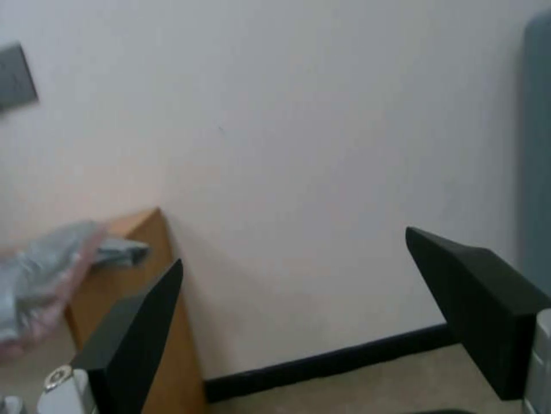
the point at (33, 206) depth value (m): 0.652
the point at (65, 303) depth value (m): 0.353
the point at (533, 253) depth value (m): 0.599
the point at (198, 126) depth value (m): 0.620
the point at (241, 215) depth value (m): 0.659
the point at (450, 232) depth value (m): 0.666
